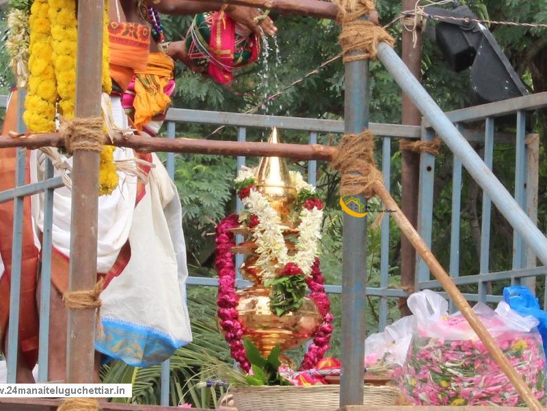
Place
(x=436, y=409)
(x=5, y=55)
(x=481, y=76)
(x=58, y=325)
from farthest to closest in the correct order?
1. (x=5, y=55)
2. (x=481, y=76)
3. (x=58, y=325)
4. (x=436, y=409)

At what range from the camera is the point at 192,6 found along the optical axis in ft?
27.3

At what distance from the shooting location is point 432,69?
46.6ft

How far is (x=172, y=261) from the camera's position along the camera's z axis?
8651 millimetres

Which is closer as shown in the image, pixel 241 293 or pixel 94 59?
pixel 94 59

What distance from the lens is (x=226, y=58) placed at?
8817 mm

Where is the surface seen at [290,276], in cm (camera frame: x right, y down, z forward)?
(6, 25, 802)

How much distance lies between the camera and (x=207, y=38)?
29.1 ft

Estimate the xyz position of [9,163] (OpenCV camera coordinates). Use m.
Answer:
(-0.95, -0.15, 8.19)

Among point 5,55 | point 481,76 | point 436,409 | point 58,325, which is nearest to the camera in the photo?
point 436,409

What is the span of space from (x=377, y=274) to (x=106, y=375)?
394cm

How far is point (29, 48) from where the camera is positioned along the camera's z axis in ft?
22.6

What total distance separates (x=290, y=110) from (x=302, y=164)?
35 cm

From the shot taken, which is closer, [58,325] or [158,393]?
[58,325]

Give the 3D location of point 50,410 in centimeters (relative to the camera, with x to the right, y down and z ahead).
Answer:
(-65, 59, 662)

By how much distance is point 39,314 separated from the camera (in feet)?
27.0

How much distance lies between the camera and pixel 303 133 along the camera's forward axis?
14320mm

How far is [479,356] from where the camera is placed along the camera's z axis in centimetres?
683

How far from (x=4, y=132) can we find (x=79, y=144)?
82.6 inches

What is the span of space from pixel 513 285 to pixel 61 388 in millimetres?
3698

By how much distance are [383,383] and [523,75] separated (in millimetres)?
8603

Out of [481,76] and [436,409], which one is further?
[481,76]

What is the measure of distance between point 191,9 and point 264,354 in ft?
4.21
